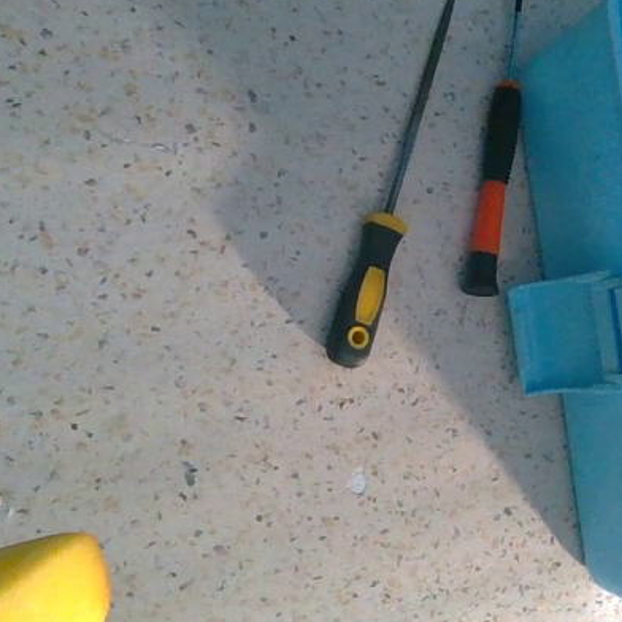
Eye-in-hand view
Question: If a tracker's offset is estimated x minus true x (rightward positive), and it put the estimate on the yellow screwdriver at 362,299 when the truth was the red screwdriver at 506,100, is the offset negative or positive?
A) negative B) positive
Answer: A) negative

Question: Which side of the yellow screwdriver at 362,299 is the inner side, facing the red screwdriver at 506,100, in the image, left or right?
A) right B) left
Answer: A) right

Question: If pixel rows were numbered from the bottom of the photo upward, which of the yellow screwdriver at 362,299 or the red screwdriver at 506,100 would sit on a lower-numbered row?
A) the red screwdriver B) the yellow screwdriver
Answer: B) the yellow screwdriver

